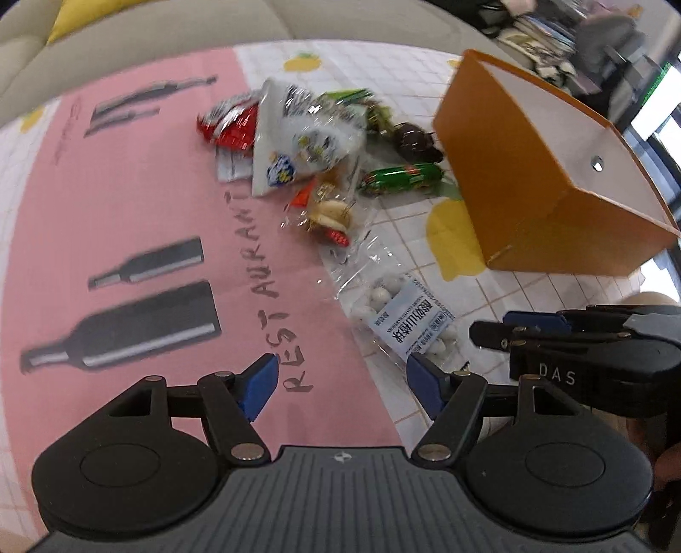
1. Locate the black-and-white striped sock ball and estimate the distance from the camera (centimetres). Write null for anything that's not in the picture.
null
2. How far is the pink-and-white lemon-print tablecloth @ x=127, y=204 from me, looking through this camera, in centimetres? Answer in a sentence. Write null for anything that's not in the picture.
The pink-and-white lemon-print tablecloth @ x=127, y=204 lies at roughly 22.3 centimetres from the camera.
